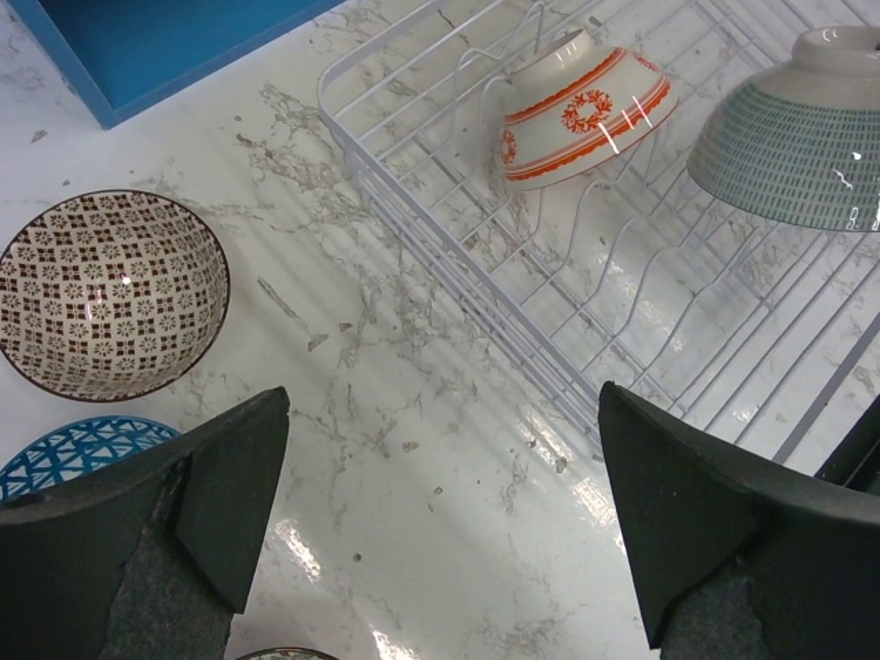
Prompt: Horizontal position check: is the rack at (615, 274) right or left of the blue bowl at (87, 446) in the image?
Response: right

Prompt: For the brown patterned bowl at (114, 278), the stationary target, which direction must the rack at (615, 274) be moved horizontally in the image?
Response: left

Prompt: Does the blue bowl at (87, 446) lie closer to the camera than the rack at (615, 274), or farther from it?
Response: closer

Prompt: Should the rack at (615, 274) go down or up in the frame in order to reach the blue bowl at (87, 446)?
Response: down

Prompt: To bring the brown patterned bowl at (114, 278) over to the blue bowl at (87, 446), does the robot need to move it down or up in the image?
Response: down

